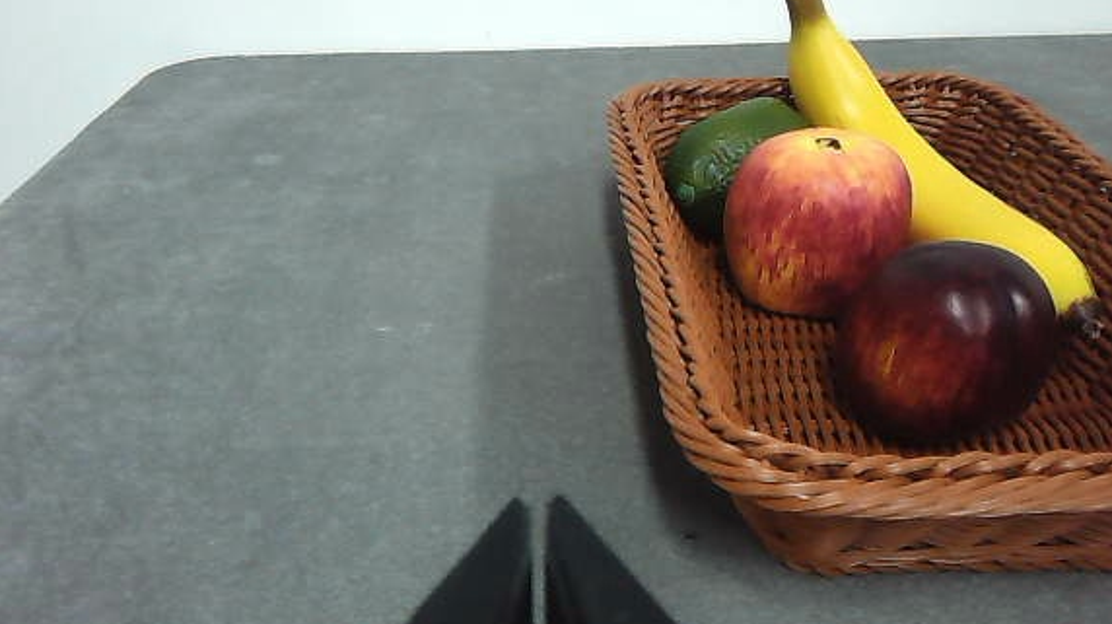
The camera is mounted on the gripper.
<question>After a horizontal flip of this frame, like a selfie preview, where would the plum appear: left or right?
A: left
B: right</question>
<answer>A</answer>
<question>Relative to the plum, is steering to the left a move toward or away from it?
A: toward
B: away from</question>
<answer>B</answer>
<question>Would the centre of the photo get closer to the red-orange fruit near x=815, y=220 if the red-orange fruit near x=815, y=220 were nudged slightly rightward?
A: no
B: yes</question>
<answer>A</answer>
